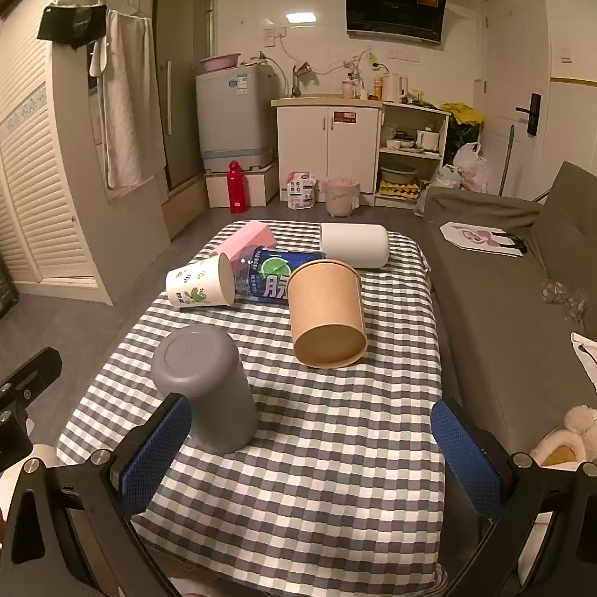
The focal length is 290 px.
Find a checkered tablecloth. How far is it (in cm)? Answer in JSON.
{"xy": [322, 467], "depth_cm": 21.9}
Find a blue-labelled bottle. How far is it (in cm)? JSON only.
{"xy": [266, 276], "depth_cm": 34.9}
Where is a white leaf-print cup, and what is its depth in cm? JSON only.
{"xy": [201, 283], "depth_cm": 33.8}
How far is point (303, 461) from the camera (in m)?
0.225
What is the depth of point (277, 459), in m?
0.226
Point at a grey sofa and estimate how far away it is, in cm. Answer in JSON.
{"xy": [495, 311], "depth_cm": 68.9}
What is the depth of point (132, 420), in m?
0.243
